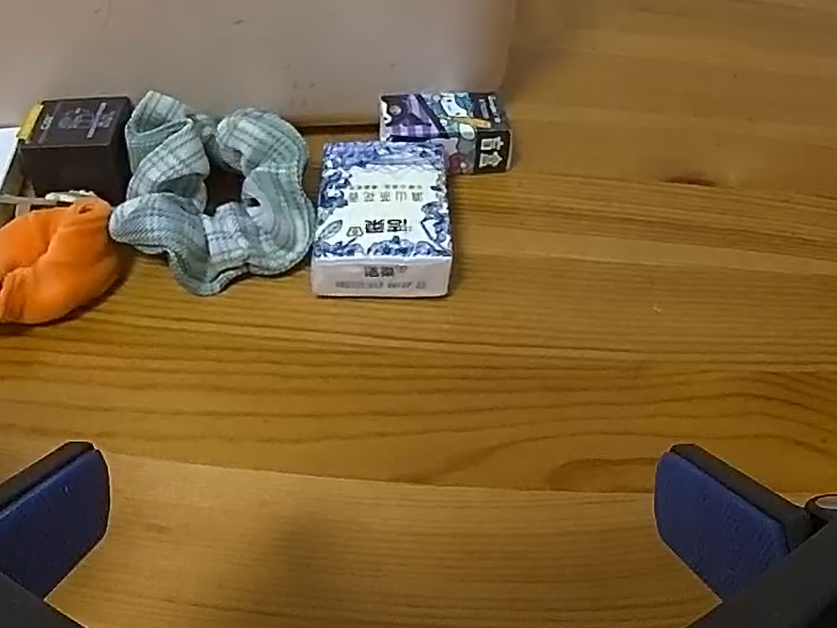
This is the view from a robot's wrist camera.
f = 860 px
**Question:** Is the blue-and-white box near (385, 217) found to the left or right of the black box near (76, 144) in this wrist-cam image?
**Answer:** right

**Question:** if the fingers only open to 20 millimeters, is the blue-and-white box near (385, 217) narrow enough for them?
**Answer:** no

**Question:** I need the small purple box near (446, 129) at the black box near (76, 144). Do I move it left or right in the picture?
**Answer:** left

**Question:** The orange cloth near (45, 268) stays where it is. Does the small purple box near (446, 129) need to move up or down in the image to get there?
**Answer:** down

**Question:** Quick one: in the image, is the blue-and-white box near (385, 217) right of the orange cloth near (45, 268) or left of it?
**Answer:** right

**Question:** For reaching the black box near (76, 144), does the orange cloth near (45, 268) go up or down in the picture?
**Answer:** up

